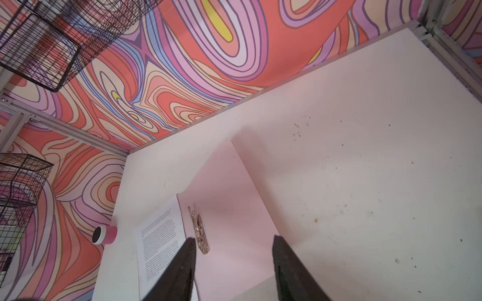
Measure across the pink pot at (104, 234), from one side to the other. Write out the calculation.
Real size ≈ 6.8 cm
Opposite edges: (104, 225), (104, 244)
Apparent size = 244 - 225 = 19 px
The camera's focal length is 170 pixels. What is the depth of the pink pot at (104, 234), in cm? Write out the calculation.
Depth = focal length * real size / apparent size = 170 * 6.8 / 19 = 60.8 cm
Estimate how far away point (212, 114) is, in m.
0.677
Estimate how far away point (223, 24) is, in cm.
43.0
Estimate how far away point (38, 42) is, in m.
0.420
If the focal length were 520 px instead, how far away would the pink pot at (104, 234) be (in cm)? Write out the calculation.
Depth = focal length * real size / apparent size = 520 * 6.8 / 19 = 186.1 cm
